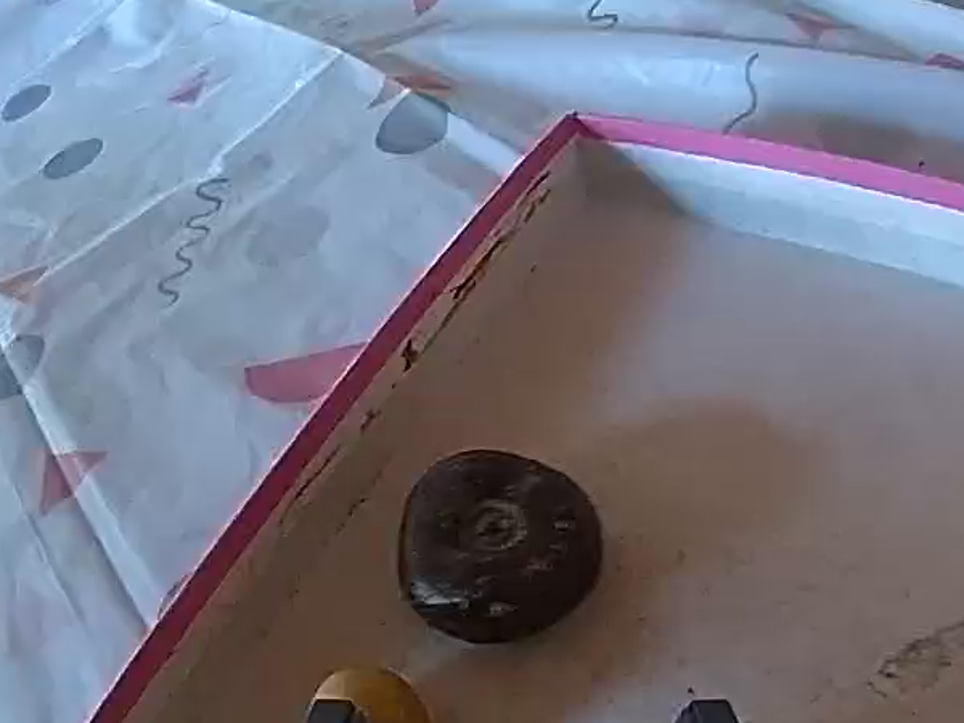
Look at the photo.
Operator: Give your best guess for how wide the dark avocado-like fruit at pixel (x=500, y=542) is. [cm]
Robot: I'd say 4.4 centimetres.
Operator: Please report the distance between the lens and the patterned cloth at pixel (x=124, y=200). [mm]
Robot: Maybe 378 millimetres.
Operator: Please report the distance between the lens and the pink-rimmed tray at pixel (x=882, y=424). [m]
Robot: 0.227 metres from the camera.
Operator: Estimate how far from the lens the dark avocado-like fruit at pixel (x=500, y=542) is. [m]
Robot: 0.207 metres.
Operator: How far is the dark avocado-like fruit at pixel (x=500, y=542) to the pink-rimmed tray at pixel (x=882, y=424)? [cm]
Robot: Roughly 9.7 centimetres.
